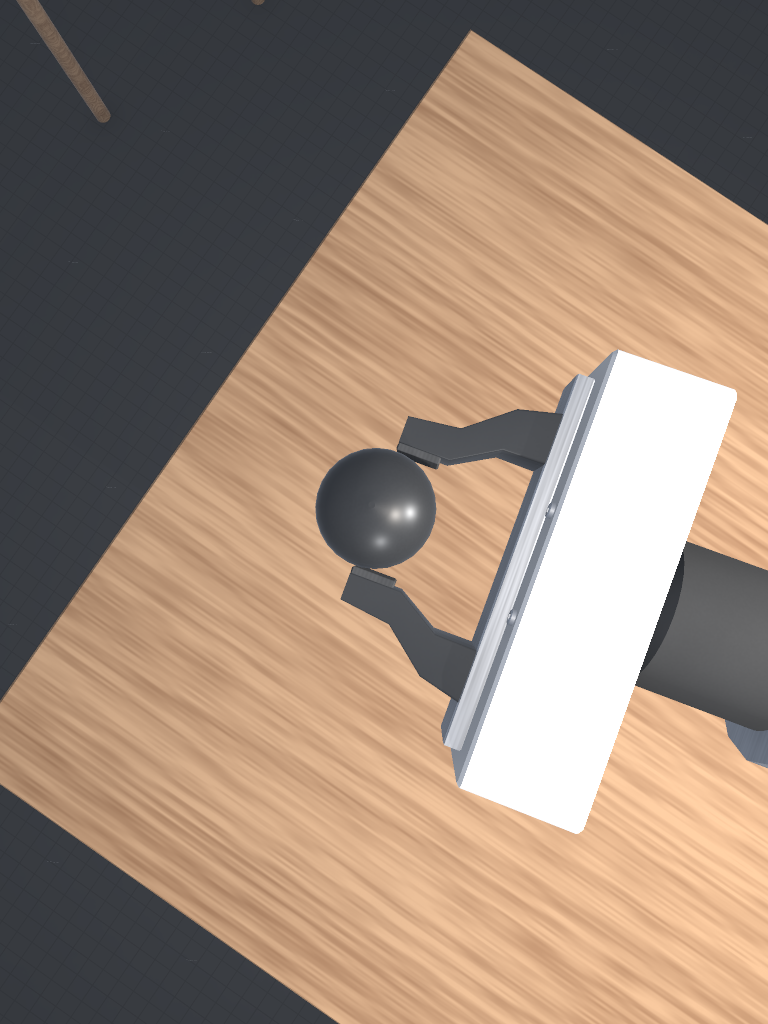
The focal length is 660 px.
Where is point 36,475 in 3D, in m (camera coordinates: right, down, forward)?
(-0.655, -0.069, 1.241)

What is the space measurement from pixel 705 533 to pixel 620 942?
31.5cm

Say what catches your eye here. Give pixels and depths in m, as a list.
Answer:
- ball (375,508): 0.198 m

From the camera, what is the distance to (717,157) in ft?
4.17

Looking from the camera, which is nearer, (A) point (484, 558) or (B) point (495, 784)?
(B) point (495, 784)

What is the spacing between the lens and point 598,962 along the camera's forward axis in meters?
0.49

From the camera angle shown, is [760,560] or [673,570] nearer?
[673,570]

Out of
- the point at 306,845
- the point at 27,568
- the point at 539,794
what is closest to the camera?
the point at 539,794

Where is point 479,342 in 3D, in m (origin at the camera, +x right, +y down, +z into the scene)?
(0.075, -0.133, 0.515)

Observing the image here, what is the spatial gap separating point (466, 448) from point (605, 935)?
465mm

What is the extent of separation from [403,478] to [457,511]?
311 mm

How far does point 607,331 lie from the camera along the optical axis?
0.52 meters

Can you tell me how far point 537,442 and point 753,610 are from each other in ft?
0.26

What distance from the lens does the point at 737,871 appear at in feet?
1.63

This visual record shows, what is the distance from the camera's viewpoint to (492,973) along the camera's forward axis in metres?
0.49

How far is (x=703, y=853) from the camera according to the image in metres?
0.50

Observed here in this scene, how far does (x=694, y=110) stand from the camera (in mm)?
1274

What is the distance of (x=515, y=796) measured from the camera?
7.39 inches
